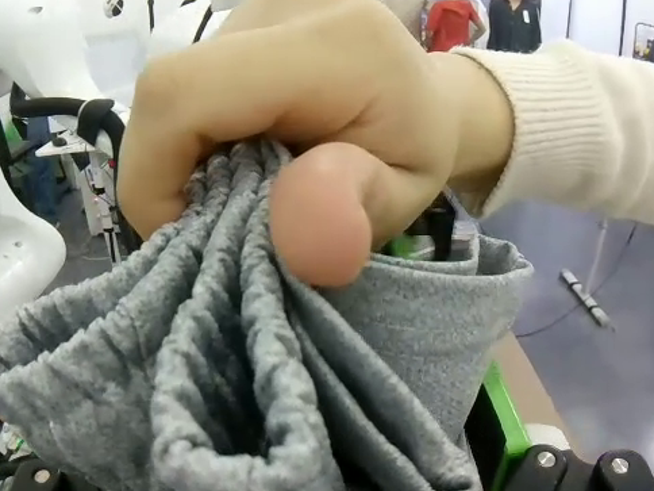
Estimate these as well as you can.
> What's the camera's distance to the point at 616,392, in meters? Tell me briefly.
About 1.72 m.
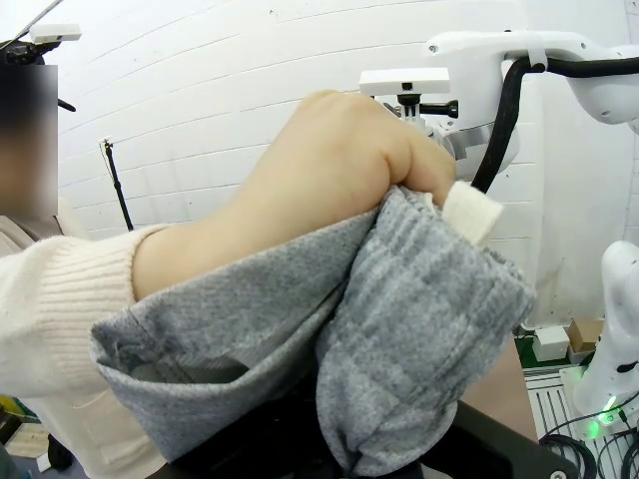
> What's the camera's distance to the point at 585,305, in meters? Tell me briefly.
About 1.63 m.
